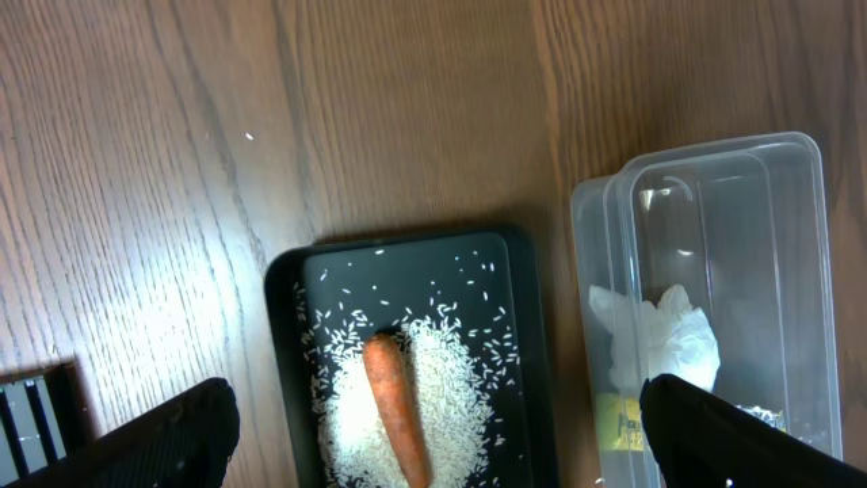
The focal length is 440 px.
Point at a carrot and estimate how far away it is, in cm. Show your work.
Position in the image: (384, 363)
Opposite edges: (381, 417), (413, 407)
Size in the image = √((413 - 381)² + (417 - 407)²) = 34 px
Actual size ≈ 2.5 cm
Distance = focal length · actual size / size in the image = 440 · 2.5 / 34 = 32.4 cm
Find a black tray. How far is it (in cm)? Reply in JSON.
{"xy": [413, 262], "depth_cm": 33.9}
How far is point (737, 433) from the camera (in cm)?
6.9
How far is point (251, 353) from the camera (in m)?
0.33
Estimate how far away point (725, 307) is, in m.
0.36
